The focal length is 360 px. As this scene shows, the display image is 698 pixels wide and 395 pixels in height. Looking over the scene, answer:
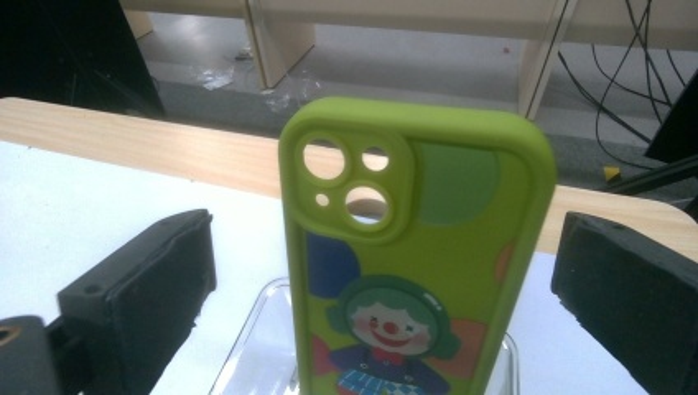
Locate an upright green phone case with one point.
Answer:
(412, 247)

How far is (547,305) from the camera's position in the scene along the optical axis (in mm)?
222

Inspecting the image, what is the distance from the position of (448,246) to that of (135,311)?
0.081m

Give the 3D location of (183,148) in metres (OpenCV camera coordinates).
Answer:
(-0.177, -0.052, 0.383)

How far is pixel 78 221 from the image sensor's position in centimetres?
28.8

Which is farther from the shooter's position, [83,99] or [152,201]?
[83,99]

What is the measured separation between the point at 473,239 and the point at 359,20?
1535mm

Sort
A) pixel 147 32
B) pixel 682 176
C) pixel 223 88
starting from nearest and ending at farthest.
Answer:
pixel 682 176, pixel 223 88, pixel 147 32

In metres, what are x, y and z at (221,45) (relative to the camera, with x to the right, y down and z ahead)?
(-0.766, -0.918, 2.145)

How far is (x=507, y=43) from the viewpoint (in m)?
2.064

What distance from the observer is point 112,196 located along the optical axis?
307mm

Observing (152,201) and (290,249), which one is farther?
(152,201)

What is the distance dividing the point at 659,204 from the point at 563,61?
193.0 cm

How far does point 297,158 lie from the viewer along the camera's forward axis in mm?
105

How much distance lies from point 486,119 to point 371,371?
10.9cm

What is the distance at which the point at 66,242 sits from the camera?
0.896ft

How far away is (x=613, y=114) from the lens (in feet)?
4.936

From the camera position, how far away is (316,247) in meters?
0.120
